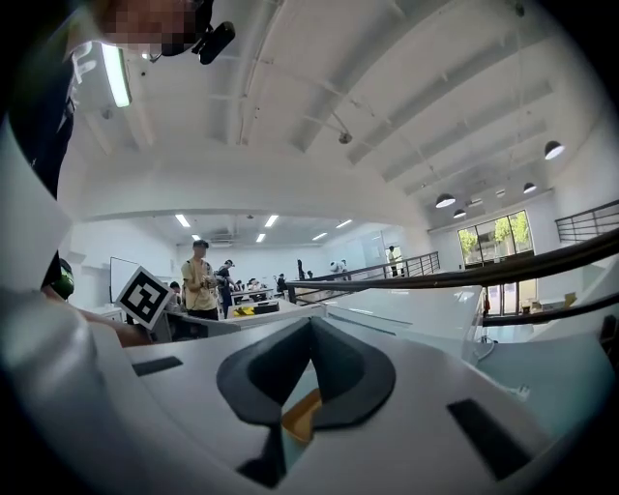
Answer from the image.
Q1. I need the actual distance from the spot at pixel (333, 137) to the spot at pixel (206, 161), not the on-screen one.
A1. around 2.55 m

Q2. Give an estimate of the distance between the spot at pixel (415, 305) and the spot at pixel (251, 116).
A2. around 2.83 m

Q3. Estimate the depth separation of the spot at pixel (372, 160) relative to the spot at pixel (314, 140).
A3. around 0.86 m

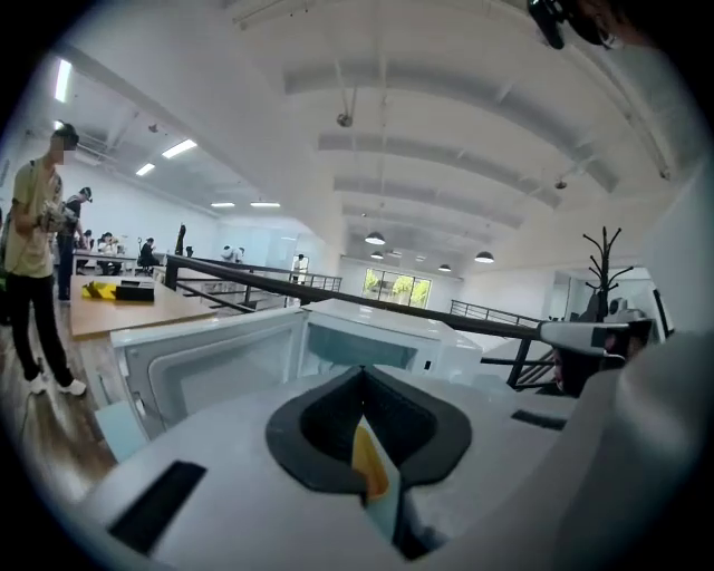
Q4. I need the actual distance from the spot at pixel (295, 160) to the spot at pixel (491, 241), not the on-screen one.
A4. around 6.75 m

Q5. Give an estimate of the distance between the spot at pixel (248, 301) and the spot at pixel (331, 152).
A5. around 3.56 m

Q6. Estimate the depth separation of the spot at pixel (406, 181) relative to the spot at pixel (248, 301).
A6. around 1.48 m

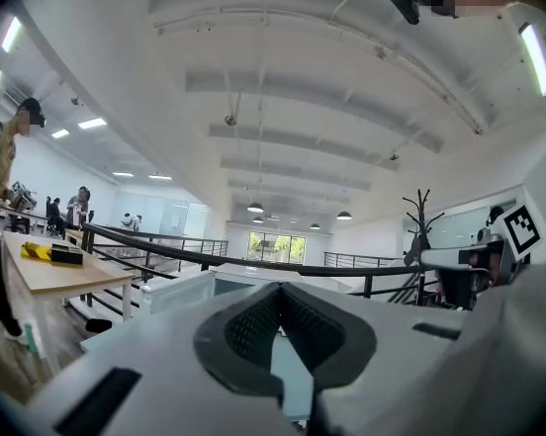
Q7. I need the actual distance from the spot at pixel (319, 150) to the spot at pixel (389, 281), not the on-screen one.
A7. around 3.58 m

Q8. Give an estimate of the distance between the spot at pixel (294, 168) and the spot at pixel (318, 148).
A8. around 1.57 m

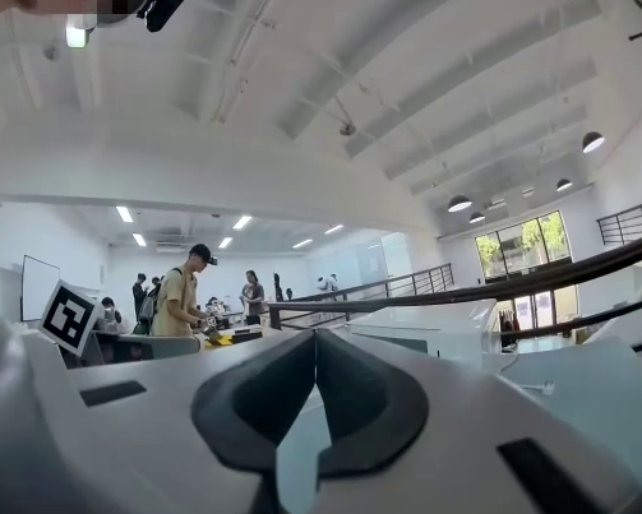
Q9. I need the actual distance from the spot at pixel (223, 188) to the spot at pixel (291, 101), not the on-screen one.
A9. around 1.66 m

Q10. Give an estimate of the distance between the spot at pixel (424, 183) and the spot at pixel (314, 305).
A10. around 5.54 m

